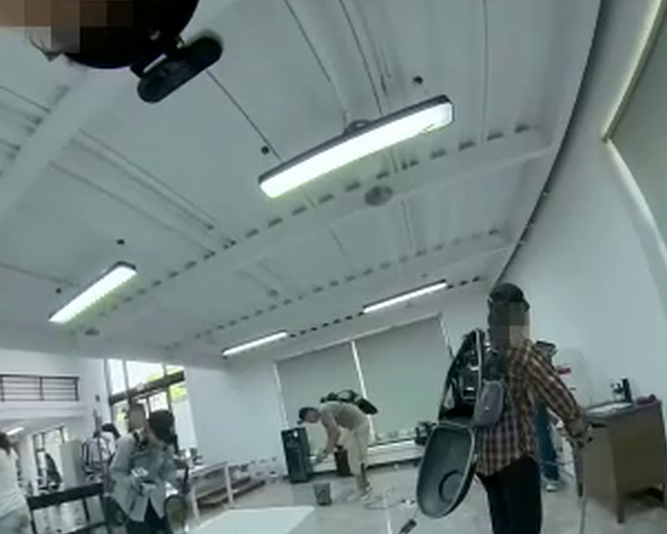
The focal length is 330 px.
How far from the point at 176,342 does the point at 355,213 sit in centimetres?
343.5

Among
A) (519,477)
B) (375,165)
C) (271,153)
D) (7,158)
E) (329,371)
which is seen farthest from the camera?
(329,371)

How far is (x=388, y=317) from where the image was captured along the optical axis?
5063mm

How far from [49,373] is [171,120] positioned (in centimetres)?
430.1

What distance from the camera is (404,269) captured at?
4737 millimetres

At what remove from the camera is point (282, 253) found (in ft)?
12.160

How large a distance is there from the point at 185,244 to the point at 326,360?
9.569 feet

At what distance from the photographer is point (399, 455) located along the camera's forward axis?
16.194 ft

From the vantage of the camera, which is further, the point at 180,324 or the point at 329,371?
the point at 329,371

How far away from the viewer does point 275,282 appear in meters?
4.287

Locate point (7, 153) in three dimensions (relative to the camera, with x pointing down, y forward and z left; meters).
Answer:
(-0.855, 1.478, 1.795)

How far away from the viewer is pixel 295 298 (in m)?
4.925

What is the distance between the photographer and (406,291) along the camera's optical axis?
4.813 m

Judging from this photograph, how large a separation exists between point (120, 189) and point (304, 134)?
1.293 m

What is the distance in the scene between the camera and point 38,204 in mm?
1863

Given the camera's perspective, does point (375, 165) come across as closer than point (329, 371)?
Yes

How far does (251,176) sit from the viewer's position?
2.518 m

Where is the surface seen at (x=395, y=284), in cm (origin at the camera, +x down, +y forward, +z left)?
(22.2, 474.8, -83.8)

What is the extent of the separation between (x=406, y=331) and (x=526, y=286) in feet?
5.779

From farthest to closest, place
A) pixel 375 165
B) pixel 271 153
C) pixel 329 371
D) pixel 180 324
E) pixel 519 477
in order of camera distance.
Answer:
pixel 329 371 → pixel 180 324 → pixel 375 165 → pixel 271 153 → pixel 519 477

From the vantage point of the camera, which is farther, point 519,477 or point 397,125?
point 397,125

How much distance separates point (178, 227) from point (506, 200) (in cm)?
338.8

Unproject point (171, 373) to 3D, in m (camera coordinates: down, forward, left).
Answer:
(1.505, 4.449, 2.406)
